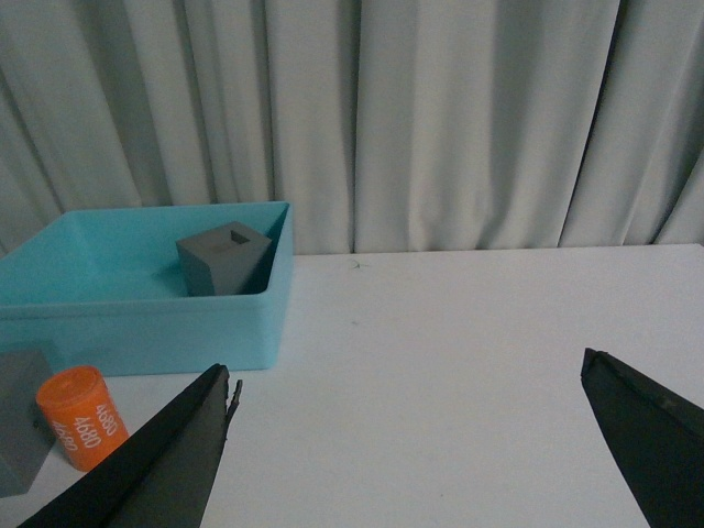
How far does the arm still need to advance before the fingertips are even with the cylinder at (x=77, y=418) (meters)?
0.169
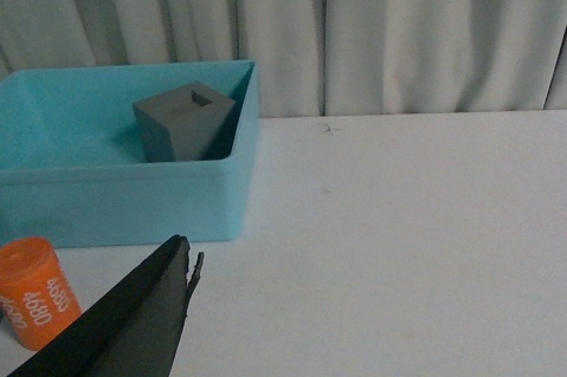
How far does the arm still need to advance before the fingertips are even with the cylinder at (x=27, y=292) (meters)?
0.169
